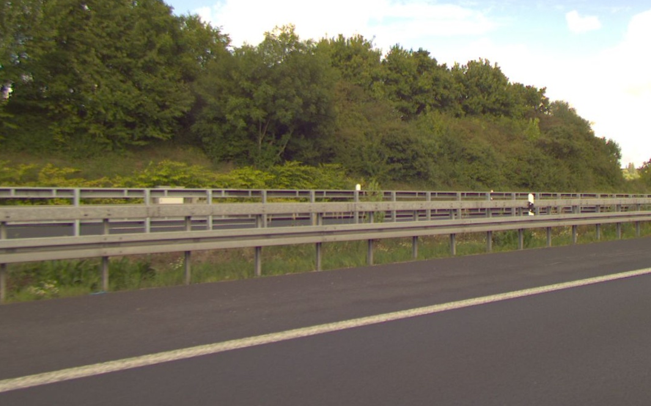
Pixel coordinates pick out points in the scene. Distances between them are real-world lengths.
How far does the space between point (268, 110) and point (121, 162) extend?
8249mm

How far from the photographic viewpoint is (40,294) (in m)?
9.00

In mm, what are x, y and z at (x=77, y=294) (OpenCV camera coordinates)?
(-3541, 1266, 9071)

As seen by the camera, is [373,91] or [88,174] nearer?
[88,174]

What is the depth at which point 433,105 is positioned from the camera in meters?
51.6

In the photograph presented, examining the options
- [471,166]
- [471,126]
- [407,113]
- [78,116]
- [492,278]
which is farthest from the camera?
[407,113]

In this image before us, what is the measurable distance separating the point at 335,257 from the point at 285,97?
2569 centimetres

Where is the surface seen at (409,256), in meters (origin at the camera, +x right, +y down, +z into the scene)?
(1.93, 1.16, 13.67)

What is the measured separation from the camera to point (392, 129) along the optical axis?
42.2 metres

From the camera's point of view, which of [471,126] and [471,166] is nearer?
[471,166]

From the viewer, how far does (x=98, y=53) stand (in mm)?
35367

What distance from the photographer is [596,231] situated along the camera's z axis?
1983cm

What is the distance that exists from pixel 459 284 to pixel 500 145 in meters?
43.5

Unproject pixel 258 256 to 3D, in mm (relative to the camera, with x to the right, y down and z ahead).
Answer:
(-1195, 942, 11215)

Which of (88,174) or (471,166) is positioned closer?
(88,174)

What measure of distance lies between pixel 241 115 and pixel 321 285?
2724cm

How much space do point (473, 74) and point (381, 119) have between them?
18.7 m

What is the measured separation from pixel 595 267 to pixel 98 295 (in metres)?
8.49

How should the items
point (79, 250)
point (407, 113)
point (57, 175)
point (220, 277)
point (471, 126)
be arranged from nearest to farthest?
1. point (79, 250)
2. point (220, 277)
3. point (57, 175)
4. point (471, 126)
5. point (407, 113)

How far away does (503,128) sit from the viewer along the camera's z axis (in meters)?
53.5

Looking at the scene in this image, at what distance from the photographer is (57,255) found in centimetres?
884

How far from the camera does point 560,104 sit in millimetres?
65863

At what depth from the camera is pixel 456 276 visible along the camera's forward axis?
32.6 feet
